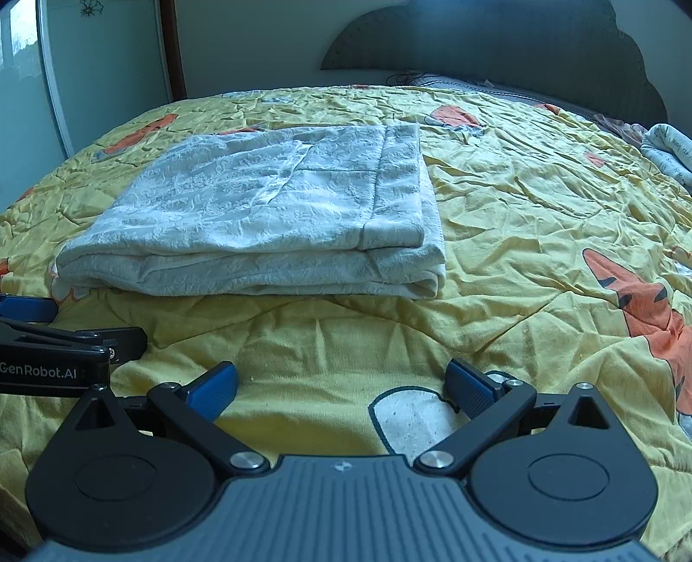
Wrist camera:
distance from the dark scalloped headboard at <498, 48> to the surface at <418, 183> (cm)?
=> approx. 142.7 centimeters
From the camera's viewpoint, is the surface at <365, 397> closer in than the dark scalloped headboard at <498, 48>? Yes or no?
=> yes
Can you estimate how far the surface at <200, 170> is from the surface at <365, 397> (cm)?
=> approx. 24.3 centimeters
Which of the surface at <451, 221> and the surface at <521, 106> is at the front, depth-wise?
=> the surface at <451, 221>
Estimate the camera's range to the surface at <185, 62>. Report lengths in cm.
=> approx. 115.6 centimeters
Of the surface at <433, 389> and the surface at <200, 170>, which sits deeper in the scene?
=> the surface at <200, 170>
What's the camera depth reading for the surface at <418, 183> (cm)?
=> approx. 22.0 centimeters
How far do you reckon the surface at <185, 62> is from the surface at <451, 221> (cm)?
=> approx. 165.2 centimeters
